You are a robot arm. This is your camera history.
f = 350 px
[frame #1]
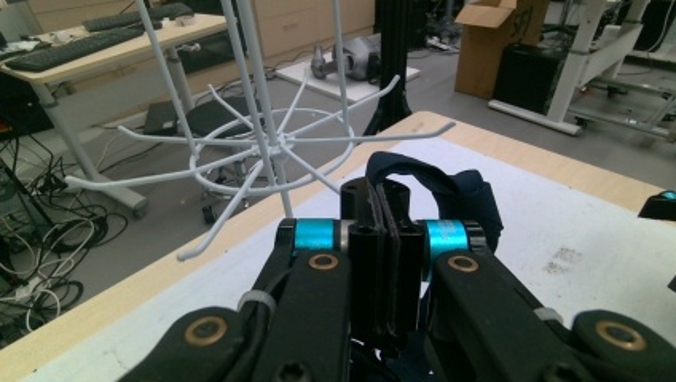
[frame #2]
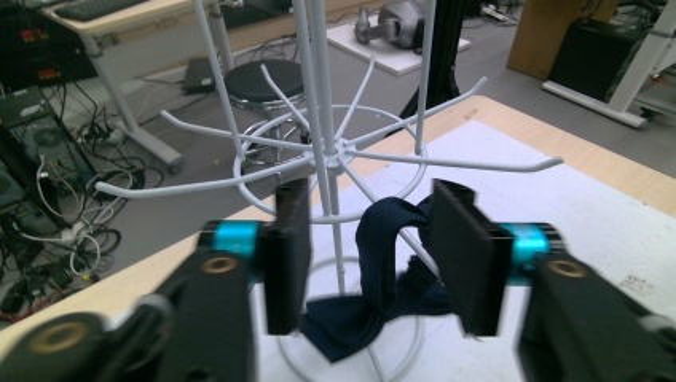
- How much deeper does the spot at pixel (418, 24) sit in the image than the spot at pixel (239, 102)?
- ~97.2 centimeters
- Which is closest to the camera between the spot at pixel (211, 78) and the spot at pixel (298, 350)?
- The spot at pixel (298, 350)
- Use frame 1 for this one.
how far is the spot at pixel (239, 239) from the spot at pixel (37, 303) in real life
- ~115.5 centimeters
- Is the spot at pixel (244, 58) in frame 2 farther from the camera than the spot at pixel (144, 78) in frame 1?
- Yes
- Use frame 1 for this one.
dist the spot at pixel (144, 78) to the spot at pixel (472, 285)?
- ~192.6 centimeters
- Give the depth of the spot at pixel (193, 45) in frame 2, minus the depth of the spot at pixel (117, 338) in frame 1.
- 134.0 centimeters
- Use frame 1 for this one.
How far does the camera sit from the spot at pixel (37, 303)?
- ~114.3 centimeters
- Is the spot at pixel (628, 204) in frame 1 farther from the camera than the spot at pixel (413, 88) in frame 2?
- No
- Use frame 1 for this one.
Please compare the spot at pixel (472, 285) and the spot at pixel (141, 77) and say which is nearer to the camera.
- The spot at pixel (472, 285)
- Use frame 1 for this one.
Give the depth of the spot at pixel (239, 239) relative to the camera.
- ~45.1 centimeters
